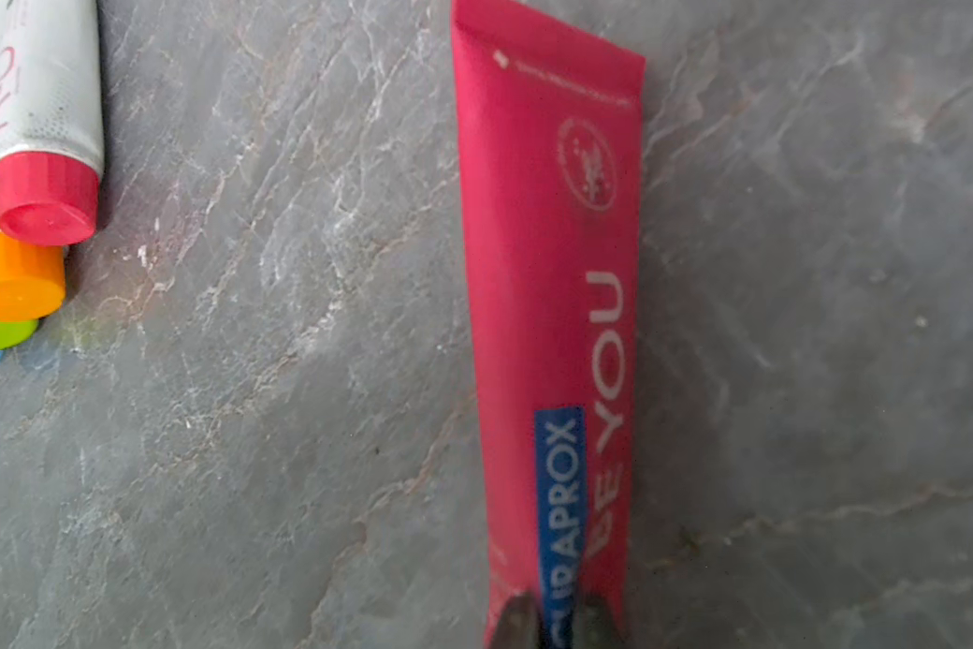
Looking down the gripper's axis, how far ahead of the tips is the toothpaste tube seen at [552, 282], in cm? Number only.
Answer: 2
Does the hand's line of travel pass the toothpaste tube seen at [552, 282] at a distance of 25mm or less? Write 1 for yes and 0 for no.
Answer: 0
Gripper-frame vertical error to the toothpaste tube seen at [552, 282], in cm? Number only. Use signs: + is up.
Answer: 4
